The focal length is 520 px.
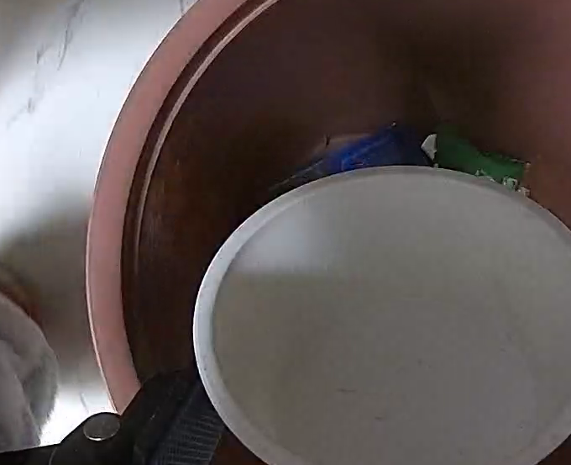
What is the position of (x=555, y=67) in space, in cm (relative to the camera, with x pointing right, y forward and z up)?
(13.2, 22.2, 8.2)

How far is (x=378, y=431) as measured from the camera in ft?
0.280

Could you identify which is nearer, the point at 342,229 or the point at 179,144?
the point at 342,229

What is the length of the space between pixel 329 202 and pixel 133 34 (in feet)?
1.464

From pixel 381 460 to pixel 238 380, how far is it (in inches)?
1.27

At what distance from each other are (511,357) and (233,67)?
13.1 cm

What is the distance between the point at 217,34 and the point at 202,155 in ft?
0.157

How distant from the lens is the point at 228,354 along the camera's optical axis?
0.104 meters

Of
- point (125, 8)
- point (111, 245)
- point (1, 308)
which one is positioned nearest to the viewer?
point (111, 245)

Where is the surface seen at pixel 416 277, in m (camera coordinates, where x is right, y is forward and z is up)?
(0.028, 0.107, -0.010)

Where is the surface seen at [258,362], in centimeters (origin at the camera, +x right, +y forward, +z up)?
(-0.6, 10.3, -2.6)

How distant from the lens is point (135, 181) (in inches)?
5.93

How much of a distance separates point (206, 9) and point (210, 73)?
2.2 centimetres

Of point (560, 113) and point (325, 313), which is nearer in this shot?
point (325, 313)

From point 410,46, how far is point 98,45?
374 mm

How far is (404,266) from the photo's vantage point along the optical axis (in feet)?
0.360

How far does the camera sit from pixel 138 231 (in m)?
0.153

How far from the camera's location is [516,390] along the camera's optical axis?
8.3cm

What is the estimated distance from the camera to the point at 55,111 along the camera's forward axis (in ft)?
1.589

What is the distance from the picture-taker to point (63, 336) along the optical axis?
1.579 feet

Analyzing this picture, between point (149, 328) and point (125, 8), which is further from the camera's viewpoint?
point (125, 8)

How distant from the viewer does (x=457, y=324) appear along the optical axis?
0.096 metres

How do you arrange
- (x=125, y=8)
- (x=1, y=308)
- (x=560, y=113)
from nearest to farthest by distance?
(x=560, y=113) < (x=1, y=308) < (x=125, y=8)
